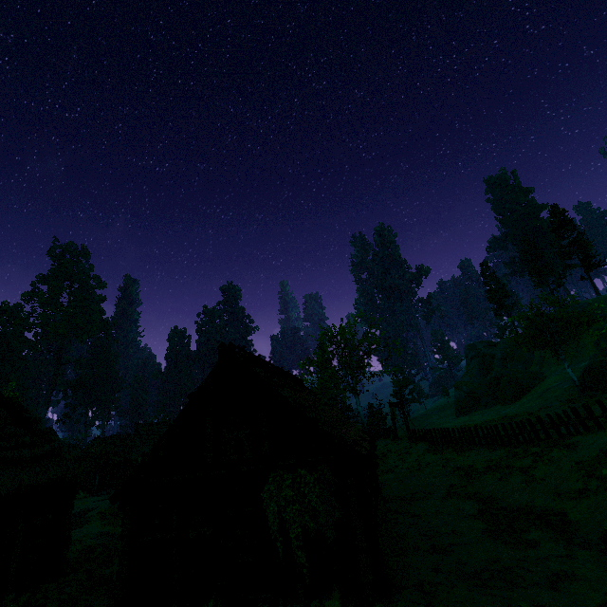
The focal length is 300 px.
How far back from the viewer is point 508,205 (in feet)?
249

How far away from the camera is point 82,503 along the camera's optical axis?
29000 millimetres

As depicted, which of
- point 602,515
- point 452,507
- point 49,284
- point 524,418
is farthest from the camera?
point 49,284

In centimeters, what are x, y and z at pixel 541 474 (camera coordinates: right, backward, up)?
(1092, -1395, -787)

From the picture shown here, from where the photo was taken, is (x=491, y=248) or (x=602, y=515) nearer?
(x=602, y=515)

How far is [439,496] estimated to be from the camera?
16812mm

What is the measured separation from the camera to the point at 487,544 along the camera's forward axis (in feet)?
34.1

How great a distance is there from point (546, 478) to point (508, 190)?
82.7 metres

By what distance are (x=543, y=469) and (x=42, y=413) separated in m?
84.6

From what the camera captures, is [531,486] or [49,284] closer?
[531,486]

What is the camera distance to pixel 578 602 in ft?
22.8

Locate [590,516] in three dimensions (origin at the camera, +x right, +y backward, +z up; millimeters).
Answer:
(9837, -10406, -7301)

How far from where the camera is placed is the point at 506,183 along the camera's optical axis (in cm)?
7625

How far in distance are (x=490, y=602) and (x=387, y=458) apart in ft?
67.1

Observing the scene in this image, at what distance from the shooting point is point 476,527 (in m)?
11.9

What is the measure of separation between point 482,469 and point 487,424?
1419 cm

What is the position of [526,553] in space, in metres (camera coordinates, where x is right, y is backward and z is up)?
(6.95, -9.44, -7.77)

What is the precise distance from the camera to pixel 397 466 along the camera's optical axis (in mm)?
23891

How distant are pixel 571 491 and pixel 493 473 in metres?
4.88

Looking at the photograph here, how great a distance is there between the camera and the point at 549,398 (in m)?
32.8

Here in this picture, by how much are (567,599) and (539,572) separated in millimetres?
1362

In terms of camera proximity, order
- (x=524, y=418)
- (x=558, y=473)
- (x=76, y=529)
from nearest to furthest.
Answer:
(x=558, y=473) < (x=76, y=529) < (x=524, y=418)

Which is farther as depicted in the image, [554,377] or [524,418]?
[554,377]
